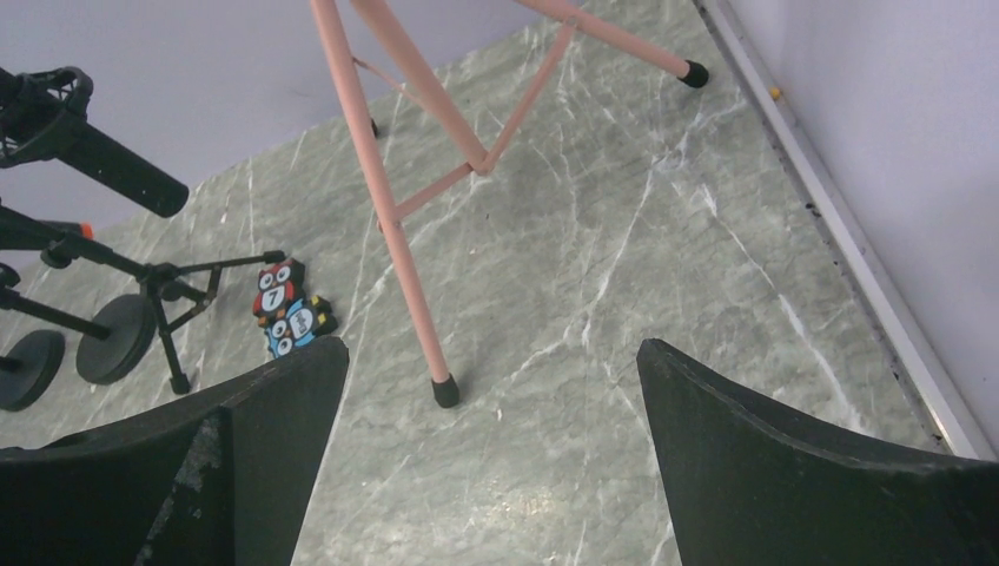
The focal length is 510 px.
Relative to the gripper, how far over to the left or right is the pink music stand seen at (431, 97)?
For the pink music stand seen at (431, 97): 5.2 centimeters left.
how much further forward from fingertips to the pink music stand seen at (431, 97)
The pink music stand seen at (431, 97): 26.5 centimeters.
